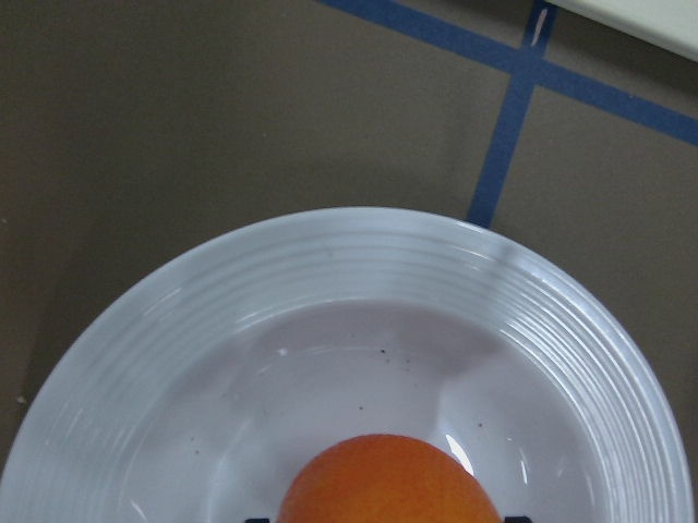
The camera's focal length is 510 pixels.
Prompt: What's the distance from my viewpoint to the surface at x=259, y=158 in centimetres? Return JSON.
Response: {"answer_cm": 18.3}

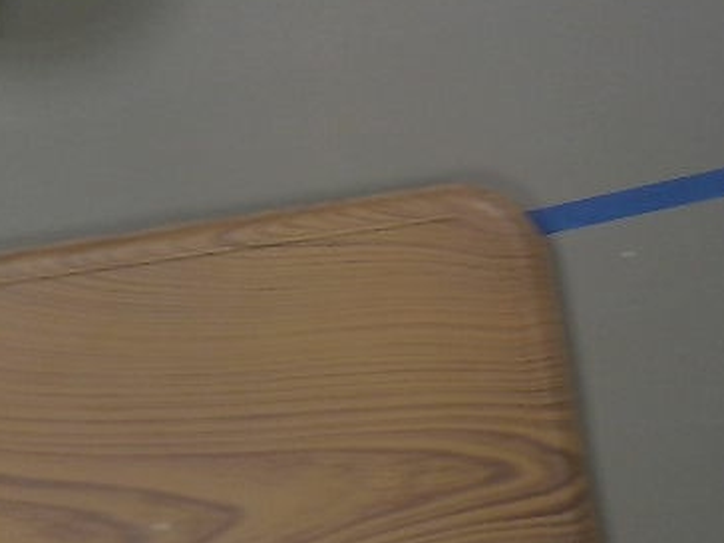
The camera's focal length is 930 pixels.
Prompt: What's the distance from my viewpoint to the surface at x=86, y=62 in centimetres? Return JSON.
Response: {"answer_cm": 37.3}

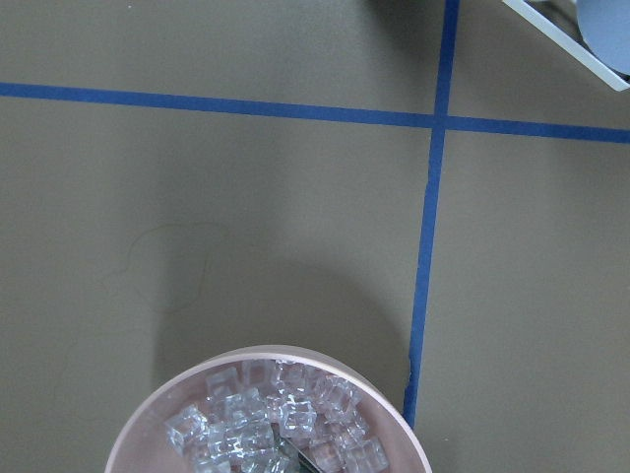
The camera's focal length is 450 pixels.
Prompt: What's the distance from my viewpoint to the surface at x=446, y=30 in centimetres? Return JSON.
Response: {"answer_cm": 33.4}

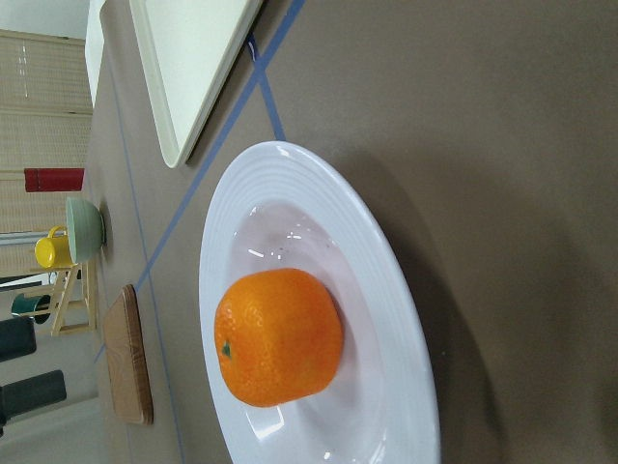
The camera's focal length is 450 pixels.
Prompt: What's the distance from my viewpoint to the surface at x=458, y=346 in centimetres? Return JSON.
Response: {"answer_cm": 17.7}

